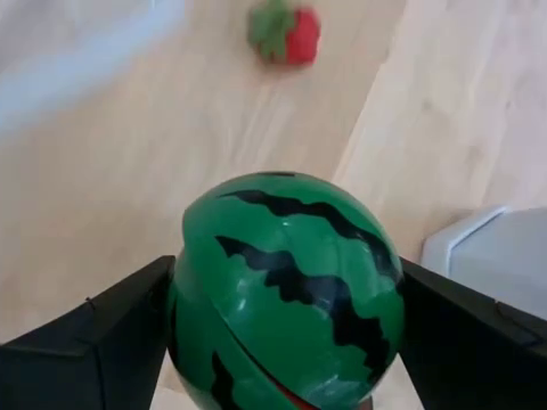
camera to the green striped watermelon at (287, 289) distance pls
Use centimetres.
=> 7.0 centimetres
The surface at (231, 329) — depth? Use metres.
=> 0.069 metres
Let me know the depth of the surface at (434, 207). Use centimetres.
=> 28.2 centimetres
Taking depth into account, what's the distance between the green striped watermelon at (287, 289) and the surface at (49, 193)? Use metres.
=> 0.142 metres
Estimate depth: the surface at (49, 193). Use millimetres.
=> 162 millimetres
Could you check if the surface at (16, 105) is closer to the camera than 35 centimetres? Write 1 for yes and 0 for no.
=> 1
